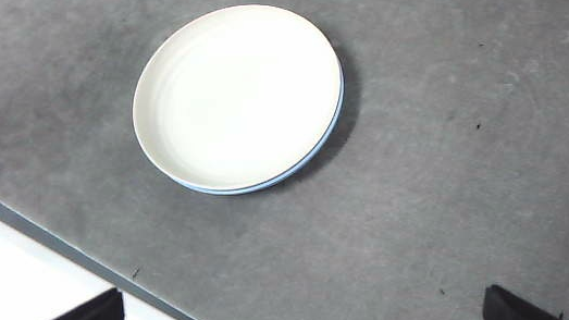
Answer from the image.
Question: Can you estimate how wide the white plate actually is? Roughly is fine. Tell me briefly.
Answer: Maybe 201 millimeters.

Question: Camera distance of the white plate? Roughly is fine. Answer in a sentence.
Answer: It's 491 millimeters away.

